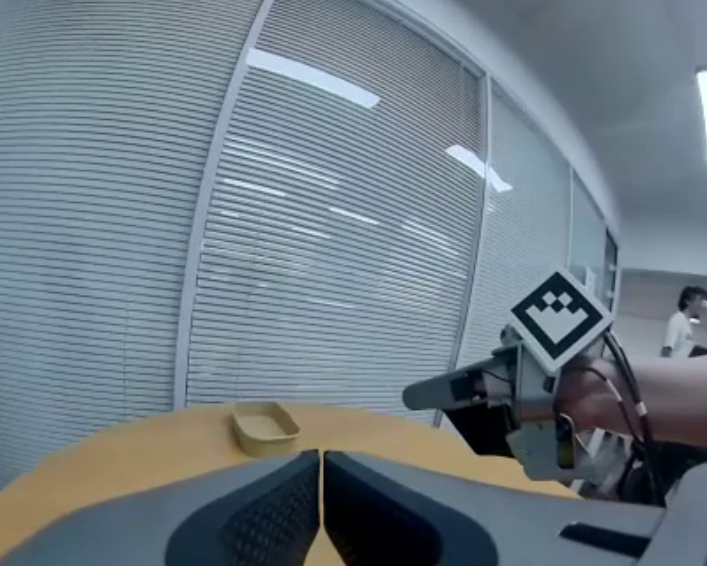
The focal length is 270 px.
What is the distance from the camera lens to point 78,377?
506mm

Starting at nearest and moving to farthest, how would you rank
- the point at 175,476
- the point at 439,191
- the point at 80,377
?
the point at 175,476 → the point at 80,377 → the point at 439,191

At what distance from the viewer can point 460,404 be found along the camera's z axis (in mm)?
220

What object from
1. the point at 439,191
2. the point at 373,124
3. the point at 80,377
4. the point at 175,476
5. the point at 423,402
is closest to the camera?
the point at 423,402

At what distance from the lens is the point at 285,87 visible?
0.819m

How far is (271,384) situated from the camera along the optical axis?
0.799 meters

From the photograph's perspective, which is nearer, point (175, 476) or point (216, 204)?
point (175, 476)

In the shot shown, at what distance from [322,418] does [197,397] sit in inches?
15.67

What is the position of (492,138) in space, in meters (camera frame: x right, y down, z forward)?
(0.777, -0.820, 1.382)

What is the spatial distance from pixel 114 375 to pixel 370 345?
0.872 meters

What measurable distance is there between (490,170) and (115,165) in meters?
1.574

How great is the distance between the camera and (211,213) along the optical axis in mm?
712

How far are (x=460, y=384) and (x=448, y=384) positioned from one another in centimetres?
1.1

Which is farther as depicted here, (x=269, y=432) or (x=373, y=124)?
(x=373, y=124)

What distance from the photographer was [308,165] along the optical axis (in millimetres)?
862

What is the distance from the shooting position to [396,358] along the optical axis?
41.50 inches

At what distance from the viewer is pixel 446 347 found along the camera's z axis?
1.199 meters

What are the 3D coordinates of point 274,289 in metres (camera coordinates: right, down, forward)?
(-0.244, 0.016, 0.809)

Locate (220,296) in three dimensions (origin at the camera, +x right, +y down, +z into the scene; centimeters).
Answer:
(-39.1, 3.1, 72.6)

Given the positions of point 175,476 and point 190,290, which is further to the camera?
point 190,290

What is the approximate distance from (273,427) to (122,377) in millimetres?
492

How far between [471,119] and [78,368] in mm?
1933

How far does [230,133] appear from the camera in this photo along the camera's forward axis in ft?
2.404
